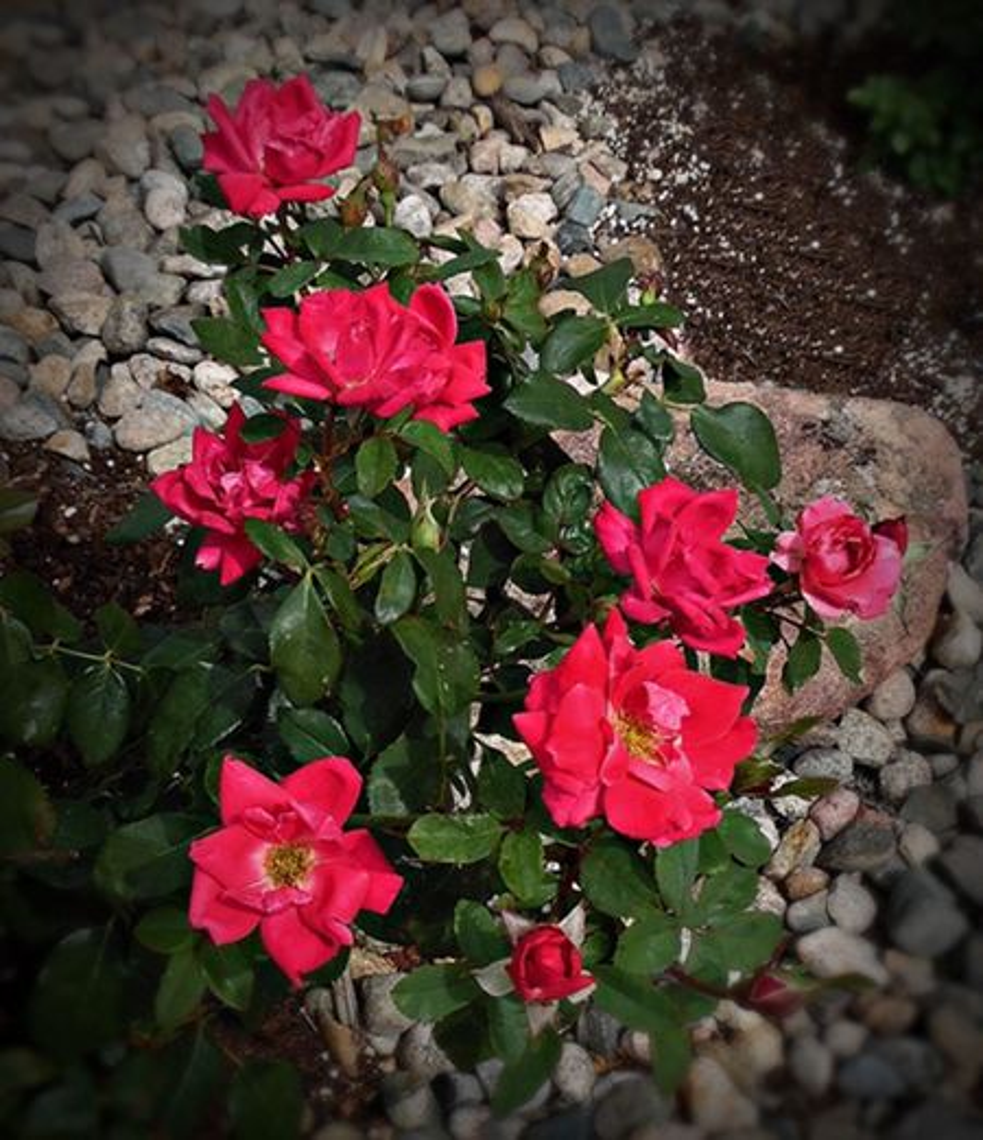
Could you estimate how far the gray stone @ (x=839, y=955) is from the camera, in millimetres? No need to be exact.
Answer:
Roughly 864 millimetres.
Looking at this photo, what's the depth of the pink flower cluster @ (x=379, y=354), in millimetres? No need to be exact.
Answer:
Its depth is about 786 millimetres.
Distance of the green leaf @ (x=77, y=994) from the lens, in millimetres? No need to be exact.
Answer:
I'd estimate 770 millimetres.
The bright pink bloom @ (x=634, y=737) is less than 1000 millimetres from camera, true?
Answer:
Yes.
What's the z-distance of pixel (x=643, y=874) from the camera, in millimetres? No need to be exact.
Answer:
819 millimetres, roughly.
